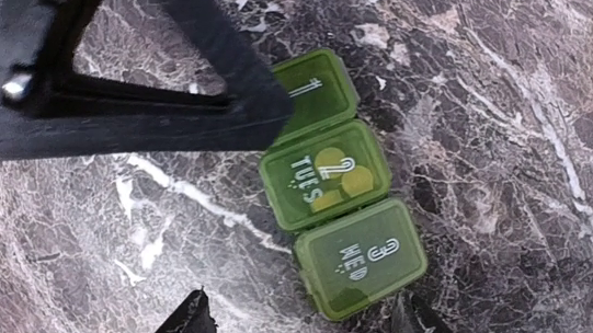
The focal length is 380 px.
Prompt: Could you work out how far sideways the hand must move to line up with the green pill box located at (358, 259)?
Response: 0.7 in right.

